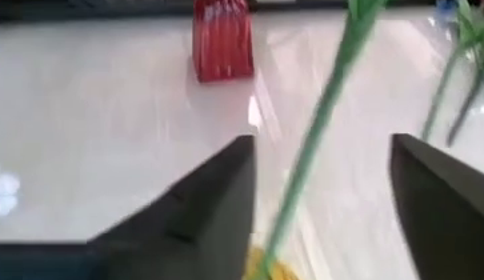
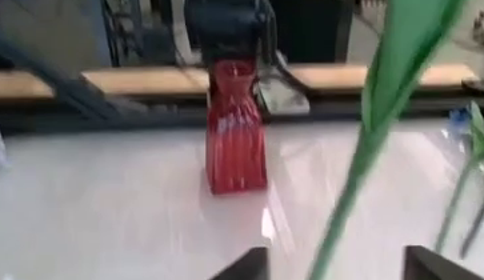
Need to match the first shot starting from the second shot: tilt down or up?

down

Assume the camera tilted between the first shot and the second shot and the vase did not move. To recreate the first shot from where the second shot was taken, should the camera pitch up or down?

down

